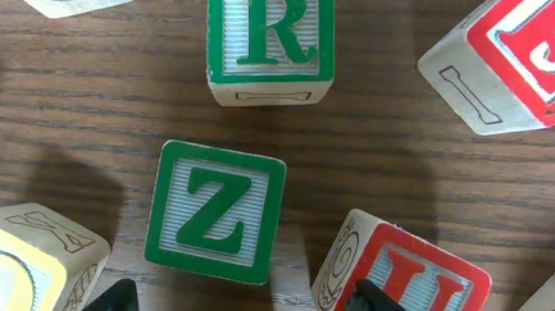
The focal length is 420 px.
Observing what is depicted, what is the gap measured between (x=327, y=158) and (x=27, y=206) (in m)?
0.09

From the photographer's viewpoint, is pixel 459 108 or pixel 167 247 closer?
pixel 167 247

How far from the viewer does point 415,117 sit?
0.13m

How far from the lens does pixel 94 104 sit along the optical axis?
0.12 meters

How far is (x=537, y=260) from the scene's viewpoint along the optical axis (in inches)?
5.15

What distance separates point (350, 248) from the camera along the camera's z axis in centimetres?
10.6

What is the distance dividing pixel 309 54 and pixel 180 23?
50 mm

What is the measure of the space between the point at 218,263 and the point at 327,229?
0.04 metres

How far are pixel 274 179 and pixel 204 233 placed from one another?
0.067 ft

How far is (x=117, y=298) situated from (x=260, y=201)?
0.04 metres

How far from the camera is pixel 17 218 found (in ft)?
0.34

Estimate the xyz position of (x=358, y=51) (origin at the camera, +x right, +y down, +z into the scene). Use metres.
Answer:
(0.024, -0.031, 0.129)

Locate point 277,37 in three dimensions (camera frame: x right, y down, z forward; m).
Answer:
(0.000, -0.028, 0.098)

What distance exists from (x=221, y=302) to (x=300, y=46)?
78 millimetres

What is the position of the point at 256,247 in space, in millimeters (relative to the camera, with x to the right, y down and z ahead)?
(-5, 21, 96)

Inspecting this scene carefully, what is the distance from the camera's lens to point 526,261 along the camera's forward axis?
0.428 ft

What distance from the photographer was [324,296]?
0.361 feet

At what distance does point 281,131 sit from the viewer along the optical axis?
0.417ft

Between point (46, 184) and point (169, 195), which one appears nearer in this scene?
point (169, 195)

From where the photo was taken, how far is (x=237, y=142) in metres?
0.13
